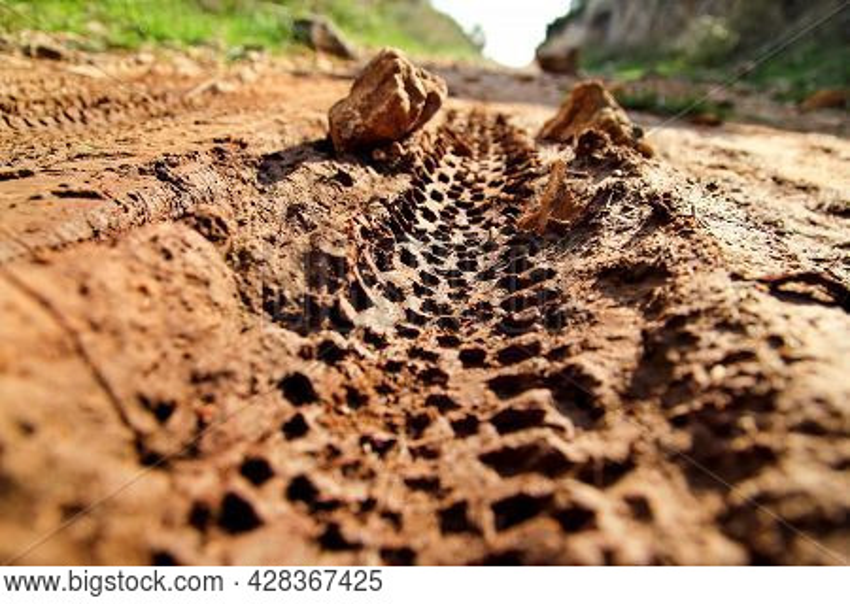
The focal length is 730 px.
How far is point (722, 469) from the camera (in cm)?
22.5
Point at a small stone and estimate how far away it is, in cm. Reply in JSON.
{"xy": [386, 102], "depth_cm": 36.3}
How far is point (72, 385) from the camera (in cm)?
22.0
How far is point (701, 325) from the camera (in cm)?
25.5
